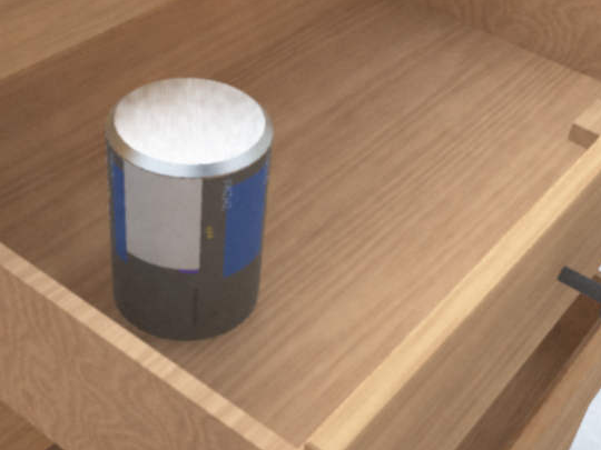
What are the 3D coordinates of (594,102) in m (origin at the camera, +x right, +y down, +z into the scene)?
(0.200, -0.083, 0.649)

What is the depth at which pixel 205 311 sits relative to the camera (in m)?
0.46

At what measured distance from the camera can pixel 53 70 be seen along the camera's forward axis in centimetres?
52.3

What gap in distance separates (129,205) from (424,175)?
0.23 m

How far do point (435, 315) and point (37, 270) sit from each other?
6.03 inches

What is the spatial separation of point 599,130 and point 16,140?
14.32 inches

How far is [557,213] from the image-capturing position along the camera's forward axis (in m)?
0.39

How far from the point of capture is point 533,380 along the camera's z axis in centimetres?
81.5

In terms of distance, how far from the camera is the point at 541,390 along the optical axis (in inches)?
31.77

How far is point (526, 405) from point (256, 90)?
0.35m

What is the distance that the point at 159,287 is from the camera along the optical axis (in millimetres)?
444

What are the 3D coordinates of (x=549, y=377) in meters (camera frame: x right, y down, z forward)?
(0.212, 0.130, 0.819)

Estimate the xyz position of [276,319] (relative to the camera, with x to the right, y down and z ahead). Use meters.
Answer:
(-0.012, 0.048, 0.489)

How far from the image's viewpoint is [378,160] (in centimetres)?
60.0

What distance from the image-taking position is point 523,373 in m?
0.82

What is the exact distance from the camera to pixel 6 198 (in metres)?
0.54

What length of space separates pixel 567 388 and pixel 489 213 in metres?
0.17
